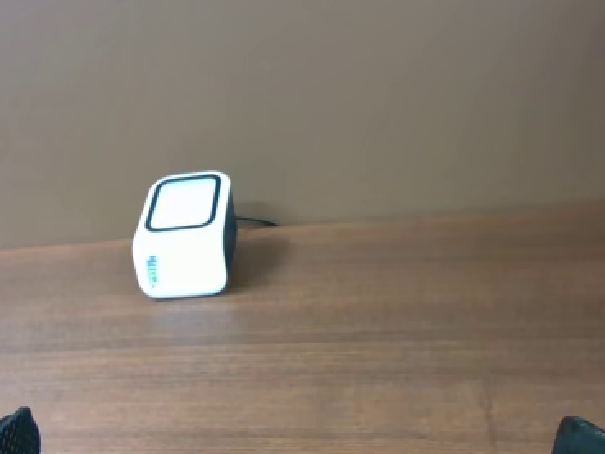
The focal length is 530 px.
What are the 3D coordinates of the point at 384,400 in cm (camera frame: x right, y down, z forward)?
(5.5, 11.8, 35.5)

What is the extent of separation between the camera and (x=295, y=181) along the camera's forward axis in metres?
0.621

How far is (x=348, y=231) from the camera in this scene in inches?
23.88

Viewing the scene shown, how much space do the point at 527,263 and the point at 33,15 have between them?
1.850 ft

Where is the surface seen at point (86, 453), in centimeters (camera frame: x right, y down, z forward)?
(-14.3, 15.0, 34.4)

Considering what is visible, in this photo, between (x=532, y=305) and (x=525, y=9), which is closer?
(x=532, y=305)

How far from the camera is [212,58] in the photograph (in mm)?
571

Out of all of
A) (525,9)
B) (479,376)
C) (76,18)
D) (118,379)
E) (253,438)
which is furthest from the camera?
(76,18)

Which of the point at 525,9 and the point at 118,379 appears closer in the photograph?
the point at 118,379

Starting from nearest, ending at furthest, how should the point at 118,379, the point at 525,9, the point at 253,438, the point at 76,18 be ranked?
the point at 253,438 < the point at 118,379 < the point at 525,9 < the point at 76,18

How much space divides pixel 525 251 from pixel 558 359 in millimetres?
162

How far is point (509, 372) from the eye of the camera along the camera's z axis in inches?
14.34

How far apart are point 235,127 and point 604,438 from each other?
55.3 cm

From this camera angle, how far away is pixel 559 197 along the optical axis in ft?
1.971

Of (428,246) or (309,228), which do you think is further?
(309,228)

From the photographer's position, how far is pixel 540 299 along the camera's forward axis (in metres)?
0.439

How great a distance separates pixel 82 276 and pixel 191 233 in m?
0.172

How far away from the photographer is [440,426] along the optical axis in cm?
32.8

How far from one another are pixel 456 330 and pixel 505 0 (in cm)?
32.8

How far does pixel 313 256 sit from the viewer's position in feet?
1.844

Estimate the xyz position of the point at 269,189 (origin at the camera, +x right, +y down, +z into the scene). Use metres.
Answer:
(-0.038, -0.044, 0.628)

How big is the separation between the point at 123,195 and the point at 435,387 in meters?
0.447

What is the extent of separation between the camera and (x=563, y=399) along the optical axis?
0.336 m
